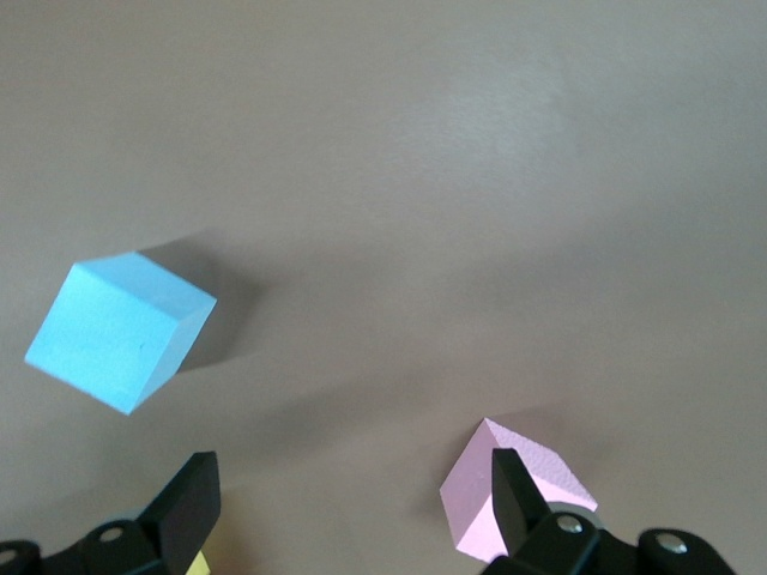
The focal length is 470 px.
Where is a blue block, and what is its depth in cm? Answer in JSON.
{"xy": [124, 322], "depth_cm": 23.6}
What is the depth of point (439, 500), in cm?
32.5
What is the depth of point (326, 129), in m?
0.281
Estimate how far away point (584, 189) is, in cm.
29.3
